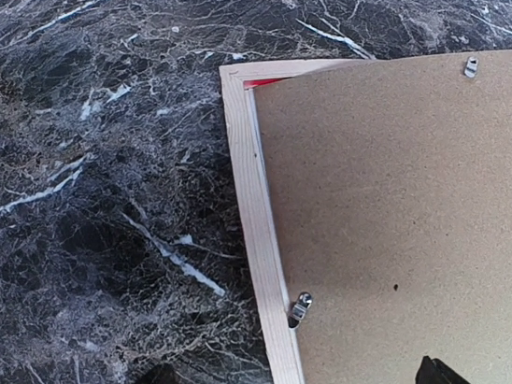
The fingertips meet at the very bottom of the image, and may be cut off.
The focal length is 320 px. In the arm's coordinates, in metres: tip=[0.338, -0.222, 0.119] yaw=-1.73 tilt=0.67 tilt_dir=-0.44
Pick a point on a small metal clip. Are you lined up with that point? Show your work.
Small metal clip: pixel (304, 301)
Spot straight below the gripper: (263, 335)
Gap right in the image: about 0.025 m
Gap up in the image: about 0.022 m
Image right, in the arm's axes = (cos(yaw), sin(yaw)) = (cos(-1.73), sin(-1.73)) = (-0.159, -0.987)
Image up, in the arm's axes = (-sin(yaw), cos(yaw)) = (0.987, -0.159)
Move = gap right * image right + gap up * image up = 0.025 * (-0.159, -0.987) + 0.022 * (0.987, -0.159) = (0.018, -0.028) m
New position = tip + move = (0.338, -0.222) + (0.018, -0.028) = (0.356, -0.250) m
Distance to move = sqrt(0.018^2 + (-0.028)^2) = 0.033 m
Lined up (within 0.02 m)? 0.033 >= 0.02, so no
